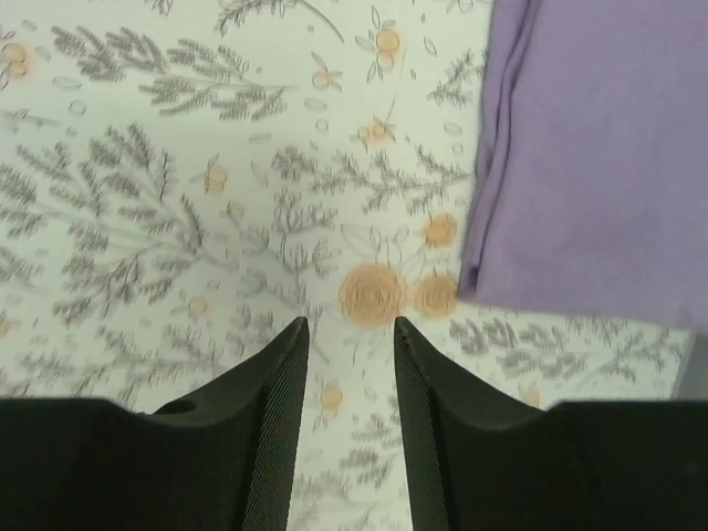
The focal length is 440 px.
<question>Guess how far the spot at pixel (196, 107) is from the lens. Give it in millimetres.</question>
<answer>I'd estimate 216 mm.</answer>
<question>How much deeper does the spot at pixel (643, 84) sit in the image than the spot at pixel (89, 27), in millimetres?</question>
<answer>It's 43 mm deeper.</answer>
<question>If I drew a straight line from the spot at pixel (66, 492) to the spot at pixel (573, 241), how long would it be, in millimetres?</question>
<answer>Roughly 267 mm.</answer>
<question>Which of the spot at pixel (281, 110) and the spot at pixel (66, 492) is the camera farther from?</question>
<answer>The spot at pixel (281, 110), it's more distant.</answer>
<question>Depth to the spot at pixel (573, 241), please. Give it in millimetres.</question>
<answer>It's 252 mm away.</answer>
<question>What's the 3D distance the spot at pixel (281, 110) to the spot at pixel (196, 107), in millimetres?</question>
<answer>About 42 mm, straight-line.</answer>
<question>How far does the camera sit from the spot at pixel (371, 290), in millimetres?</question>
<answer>Approximately 254 mm.</answer>
